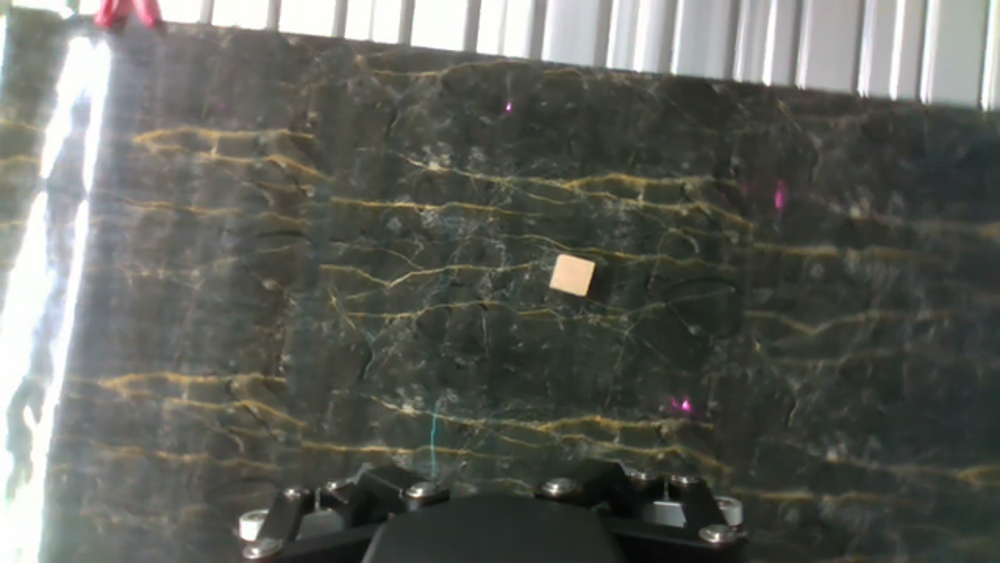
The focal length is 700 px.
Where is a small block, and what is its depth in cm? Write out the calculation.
Position in the image: (574, 268)
Edges: (553, 269), (589, 280)
Size in pixels = sqrt((589 - 553)^2 + (280 - 269)^2) = 38 px
Physical size ≈ 2.2 cm
Depth = focal length * physical size / size in pixels = 700 * 2.2 / 38 = 40.5 cm
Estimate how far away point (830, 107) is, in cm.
43.3
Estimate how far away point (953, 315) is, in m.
0.432
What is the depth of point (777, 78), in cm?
43.4
